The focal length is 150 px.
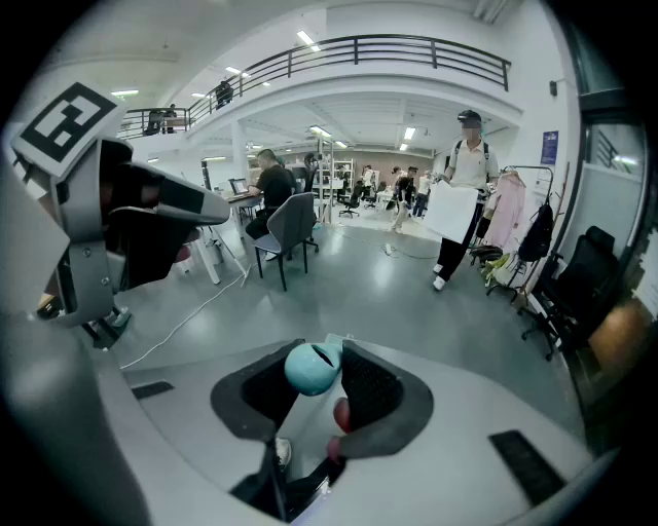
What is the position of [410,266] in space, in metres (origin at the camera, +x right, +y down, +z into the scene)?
(1.049, 0.051, 1.880)

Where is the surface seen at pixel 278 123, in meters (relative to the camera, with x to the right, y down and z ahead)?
(-1.332, -3.599, 3.119)

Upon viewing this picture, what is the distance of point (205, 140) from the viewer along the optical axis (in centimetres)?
315.6

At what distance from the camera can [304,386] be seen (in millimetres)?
72

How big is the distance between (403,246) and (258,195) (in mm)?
2235

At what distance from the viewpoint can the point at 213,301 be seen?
4.022 feet

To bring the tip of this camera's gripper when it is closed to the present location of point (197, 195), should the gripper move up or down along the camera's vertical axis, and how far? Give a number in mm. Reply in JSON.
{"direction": "up", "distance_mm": 111}

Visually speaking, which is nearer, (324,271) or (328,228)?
(324,271)

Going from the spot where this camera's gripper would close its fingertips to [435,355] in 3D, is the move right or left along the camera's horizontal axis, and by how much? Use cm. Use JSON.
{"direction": "right", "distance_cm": 74.5}

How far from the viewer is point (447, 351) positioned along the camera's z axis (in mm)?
878

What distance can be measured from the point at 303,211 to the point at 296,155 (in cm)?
264.7

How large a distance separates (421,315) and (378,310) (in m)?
0.38

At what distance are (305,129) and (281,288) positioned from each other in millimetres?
4596

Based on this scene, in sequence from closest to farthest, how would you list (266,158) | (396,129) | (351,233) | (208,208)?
(208,208)
(266,158)
(351,233)
(396,129)

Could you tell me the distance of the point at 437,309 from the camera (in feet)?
4.06

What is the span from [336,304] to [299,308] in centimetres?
31.2

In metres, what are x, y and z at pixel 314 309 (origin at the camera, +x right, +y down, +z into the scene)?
(-0.126, 0.383, 1.230)

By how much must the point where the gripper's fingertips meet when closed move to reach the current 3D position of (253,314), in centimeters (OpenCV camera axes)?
(-60.6, 36.8, 103.8)

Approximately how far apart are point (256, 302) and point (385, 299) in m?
1.15

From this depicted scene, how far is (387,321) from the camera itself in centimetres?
115.2

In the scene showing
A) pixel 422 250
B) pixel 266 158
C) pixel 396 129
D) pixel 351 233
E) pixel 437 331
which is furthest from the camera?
pixel 396 129

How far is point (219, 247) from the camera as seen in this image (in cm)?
174.8

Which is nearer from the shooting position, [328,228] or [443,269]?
[443,269]

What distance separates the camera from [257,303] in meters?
1.25

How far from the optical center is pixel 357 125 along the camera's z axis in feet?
11.31

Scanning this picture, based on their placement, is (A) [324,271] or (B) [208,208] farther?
(A) [324,271]

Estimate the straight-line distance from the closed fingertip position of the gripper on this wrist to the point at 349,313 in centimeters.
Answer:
117.0
